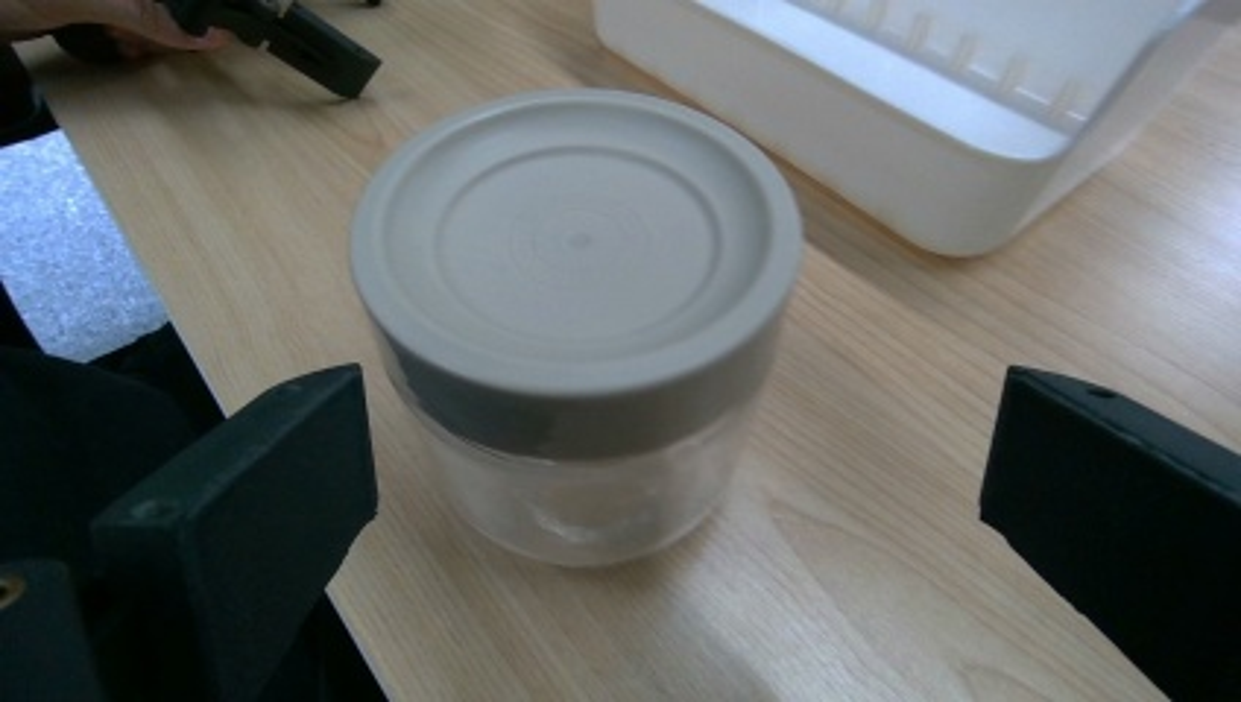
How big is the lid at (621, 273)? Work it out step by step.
Physical size ≈ 7.1 cm
Opposite edges: (355, 273), (794, 273)
Apparent size = 794 - 355 = 439 px
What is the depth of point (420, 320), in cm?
9.7
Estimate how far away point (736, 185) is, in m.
0.12
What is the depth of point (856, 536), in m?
0.17
